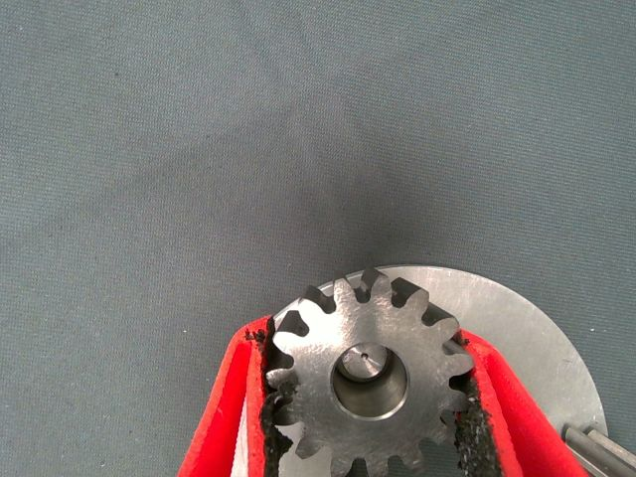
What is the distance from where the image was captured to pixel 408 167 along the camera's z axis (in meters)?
0.130

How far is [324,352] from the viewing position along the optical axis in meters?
0.075

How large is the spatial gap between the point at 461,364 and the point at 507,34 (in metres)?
0.117

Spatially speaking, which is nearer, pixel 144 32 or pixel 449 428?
pixel 449 428

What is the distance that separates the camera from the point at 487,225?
0.438ft

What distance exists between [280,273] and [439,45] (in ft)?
0.305

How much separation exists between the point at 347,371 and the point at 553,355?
0.083 m

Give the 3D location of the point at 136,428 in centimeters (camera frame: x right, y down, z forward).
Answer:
(-6.0, 5.9, 12.2)

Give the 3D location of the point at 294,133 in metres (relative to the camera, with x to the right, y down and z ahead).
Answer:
(-0.010, -0.035, 0.125)

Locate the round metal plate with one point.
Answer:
(526, 339)

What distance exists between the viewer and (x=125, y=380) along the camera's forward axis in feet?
0.398

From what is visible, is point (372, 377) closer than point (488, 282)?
Yes

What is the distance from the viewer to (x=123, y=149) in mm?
119

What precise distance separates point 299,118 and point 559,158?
0.092 meters

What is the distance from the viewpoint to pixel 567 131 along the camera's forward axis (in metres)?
0.136

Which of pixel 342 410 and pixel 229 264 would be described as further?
pixel 229 264

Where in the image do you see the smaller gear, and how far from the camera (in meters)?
(365, 384), 0.086 meters

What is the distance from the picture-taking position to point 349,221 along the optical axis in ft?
0.420

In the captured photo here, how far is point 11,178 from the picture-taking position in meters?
0.116
